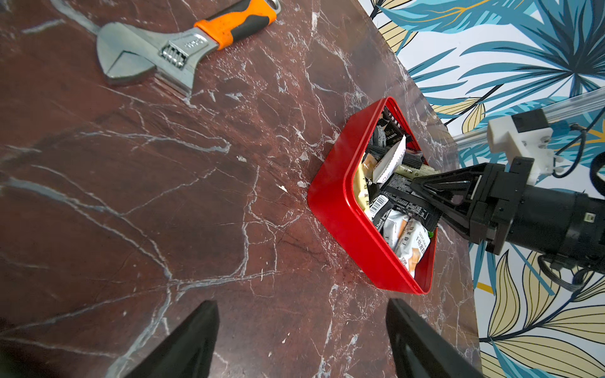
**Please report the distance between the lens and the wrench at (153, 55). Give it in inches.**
5.9 inches

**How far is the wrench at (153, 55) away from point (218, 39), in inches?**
2.3 inches

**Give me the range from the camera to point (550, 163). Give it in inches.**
8.3 inches

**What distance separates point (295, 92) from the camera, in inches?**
10.0 inches

